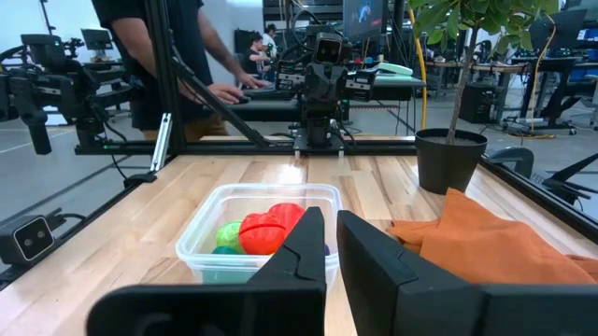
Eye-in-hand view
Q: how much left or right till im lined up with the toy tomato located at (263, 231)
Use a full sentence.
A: For the fingers to line up with the toy tomato located at (263, 231), the hand should shift 5cm left.
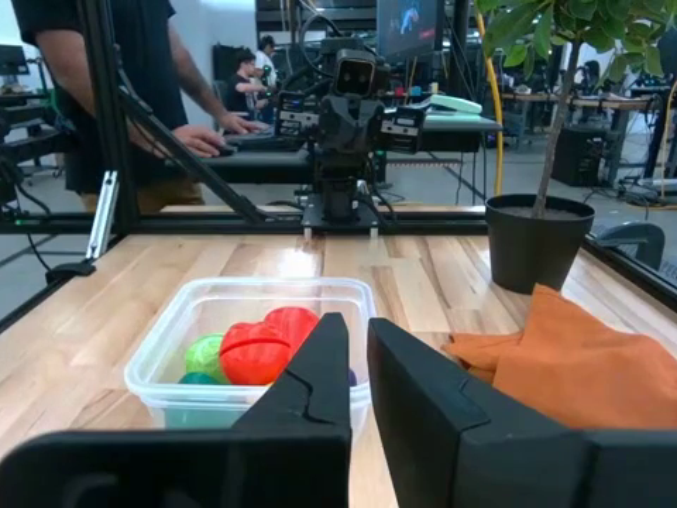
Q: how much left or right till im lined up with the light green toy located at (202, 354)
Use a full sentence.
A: For the fingers to line up with the light green toy located at (202, 354), the hand should shift 9cm left.
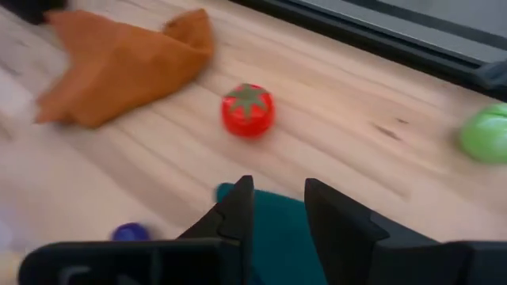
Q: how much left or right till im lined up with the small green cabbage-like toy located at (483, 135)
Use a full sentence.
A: For the fingers to line up with the small green cabbage-like toy located at (483, 135), the hand should shift 19cm right.
